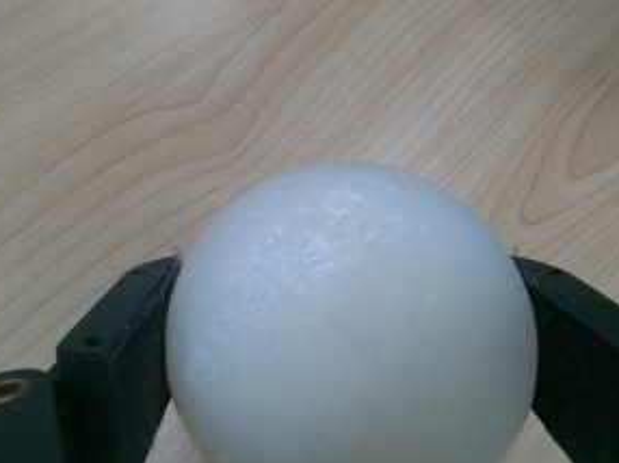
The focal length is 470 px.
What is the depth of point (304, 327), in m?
0.07
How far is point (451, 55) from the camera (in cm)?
19.0
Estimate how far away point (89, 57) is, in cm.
18.4
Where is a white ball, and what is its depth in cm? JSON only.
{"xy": [351, 347], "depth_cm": 7.1}
